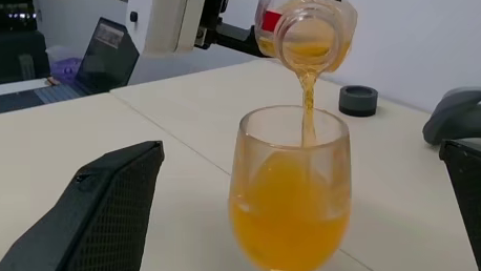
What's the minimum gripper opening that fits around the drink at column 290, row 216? About 6.9 cm
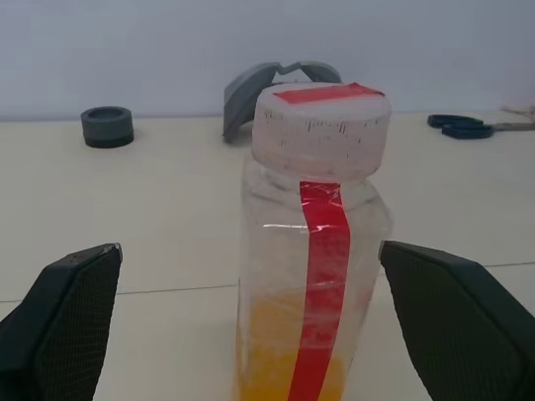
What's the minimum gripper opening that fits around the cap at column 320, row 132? About 3.4 cm
